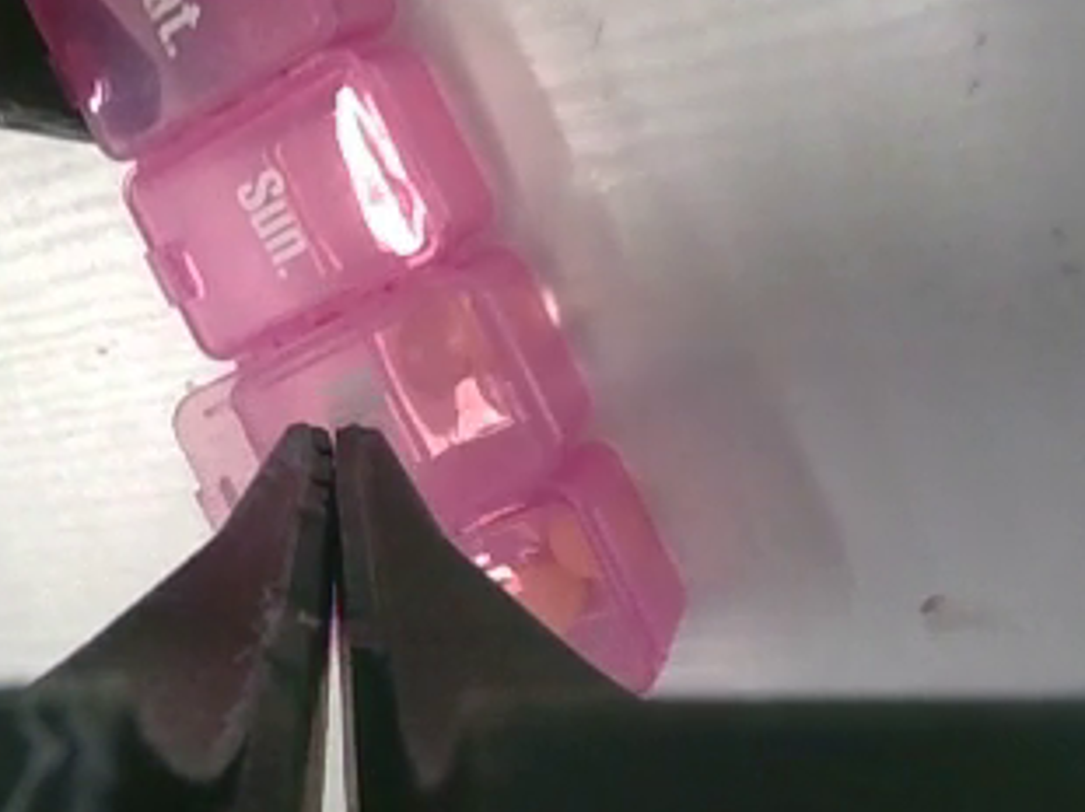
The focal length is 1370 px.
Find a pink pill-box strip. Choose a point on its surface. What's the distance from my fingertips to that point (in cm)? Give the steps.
Where the fingertips would meet: pixel (335, 454), depth ≈ 14.9 cm
Pink pill-box strip: pixel (309, 187), depth ≈ 16.4 cm
Forward = object depth − fingertip depth = 16.4 − 14.9 = 1.5 cm
Right of the fingertips ≈ -0.3 cm
Down from the fingertips ≈ -3.0 cm
Straight-line distance = √(forward² + right² + down²) = √(1.5² + (-0.3)² + (-3.0)²) = 3.4 cm
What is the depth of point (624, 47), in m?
0.165
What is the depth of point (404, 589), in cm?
9.7
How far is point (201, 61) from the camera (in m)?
0.166
